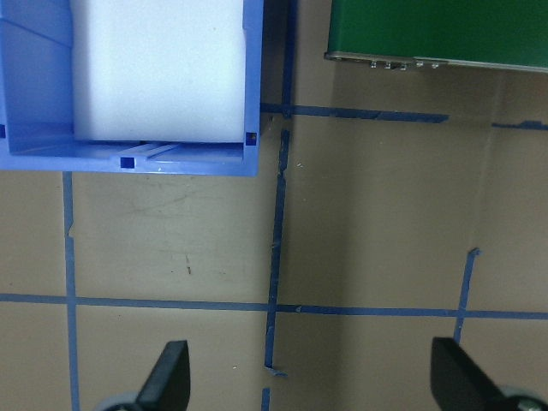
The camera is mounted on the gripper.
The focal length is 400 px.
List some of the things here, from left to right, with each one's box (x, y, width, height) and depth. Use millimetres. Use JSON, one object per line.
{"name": "blue plastic bin", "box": [0, 0, 263, 176], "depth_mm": 342}
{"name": "white foam block", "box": [71, 0, 175, 142], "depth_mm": 400}
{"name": "green box", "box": [325, 0, 223, 72], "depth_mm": 370}

